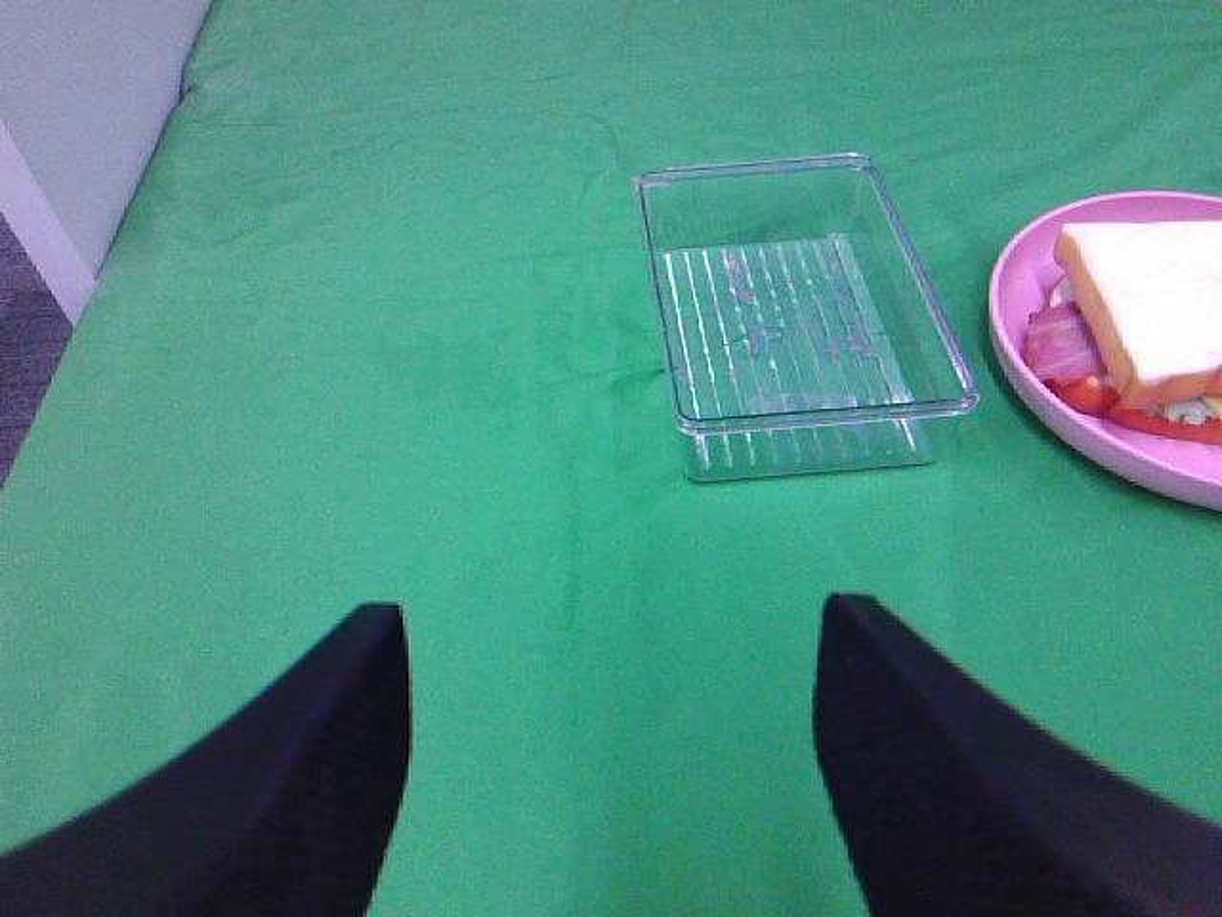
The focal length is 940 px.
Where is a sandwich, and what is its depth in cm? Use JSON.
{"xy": [1148, 325], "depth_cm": 42.8}
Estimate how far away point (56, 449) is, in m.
0.473
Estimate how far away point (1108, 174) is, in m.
0.594
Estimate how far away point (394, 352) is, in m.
0.511
